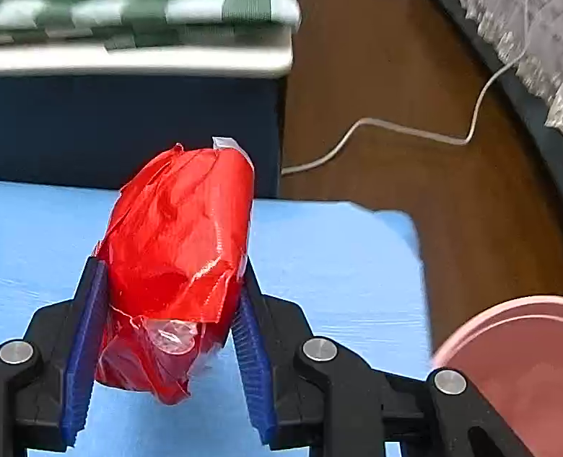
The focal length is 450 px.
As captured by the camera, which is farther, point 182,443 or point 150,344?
point 182,443

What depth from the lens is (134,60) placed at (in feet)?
0.721

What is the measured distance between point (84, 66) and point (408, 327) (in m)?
0.236

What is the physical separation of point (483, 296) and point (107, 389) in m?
0.576

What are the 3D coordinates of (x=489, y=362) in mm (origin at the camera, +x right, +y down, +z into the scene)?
(178, 114, 331)

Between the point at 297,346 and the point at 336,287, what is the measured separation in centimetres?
17.5

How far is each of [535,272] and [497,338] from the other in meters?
0.433

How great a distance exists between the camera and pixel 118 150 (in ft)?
0.871

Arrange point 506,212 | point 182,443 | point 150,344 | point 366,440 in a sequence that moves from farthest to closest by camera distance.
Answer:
point 506,212 → point 182,443 → point 150,344 → point 366,440

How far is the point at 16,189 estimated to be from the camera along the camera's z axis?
0.282 metres

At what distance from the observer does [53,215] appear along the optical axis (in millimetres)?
272

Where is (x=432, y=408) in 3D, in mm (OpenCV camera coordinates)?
(29, 33, 73)

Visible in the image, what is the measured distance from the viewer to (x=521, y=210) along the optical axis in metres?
0.735

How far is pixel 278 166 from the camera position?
282 mm

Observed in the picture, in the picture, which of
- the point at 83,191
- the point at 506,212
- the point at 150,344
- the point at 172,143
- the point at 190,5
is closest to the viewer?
the point at 150,344

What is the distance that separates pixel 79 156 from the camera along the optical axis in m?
0.269

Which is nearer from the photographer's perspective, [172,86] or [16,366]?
[16,366]

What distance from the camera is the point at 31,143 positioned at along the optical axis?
0.854ft

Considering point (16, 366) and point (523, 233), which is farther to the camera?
point (523, 233)

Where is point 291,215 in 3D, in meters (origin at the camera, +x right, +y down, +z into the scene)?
(0.006, -0.008, 0.289)

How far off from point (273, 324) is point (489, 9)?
106.8 cm

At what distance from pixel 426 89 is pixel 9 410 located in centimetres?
104.0

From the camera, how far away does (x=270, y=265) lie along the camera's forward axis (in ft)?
0.867
